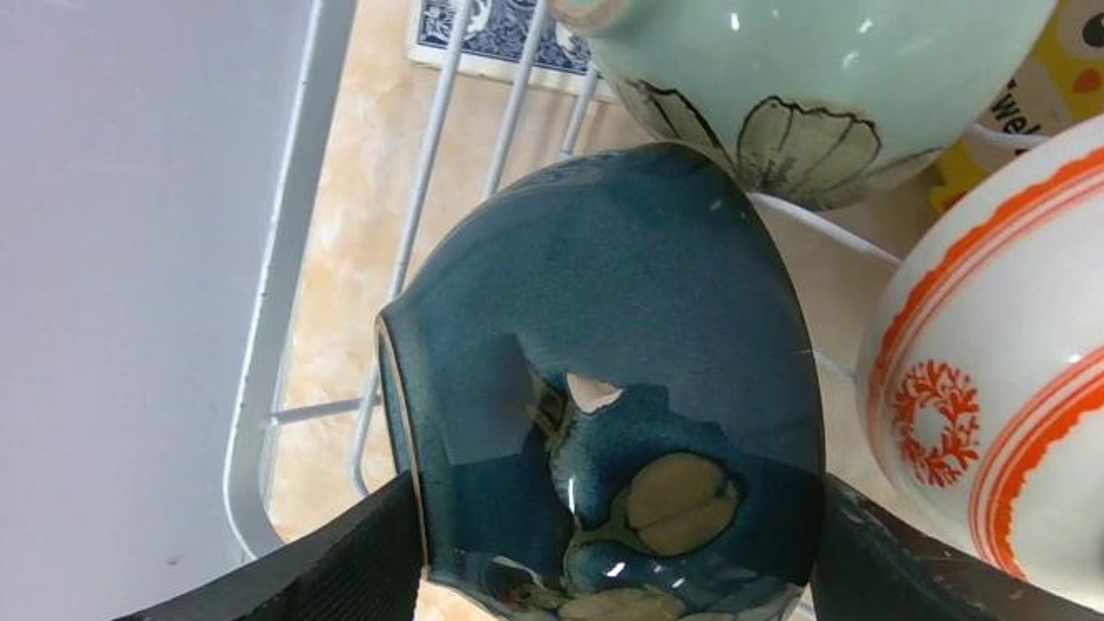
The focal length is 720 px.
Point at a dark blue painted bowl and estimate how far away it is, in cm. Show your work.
Location: (605, 405)
Opposite edges: (395, 459), (814, 369)
Size in pixels = √((814 − 395)² + (459 − 369)²) = 429 px
Physical size ≈ 7.9 cm
Distance = focal length × physical size / size in pixels = 720 × 7.9 / 429 = 13.3 cm
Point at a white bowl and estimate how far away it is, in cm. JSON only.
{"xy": [1084, 366], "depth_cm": 11.3}
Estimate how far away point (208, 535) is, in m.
0.40
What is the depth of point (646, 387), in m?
0.12
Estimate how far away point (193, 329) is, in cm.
34.4
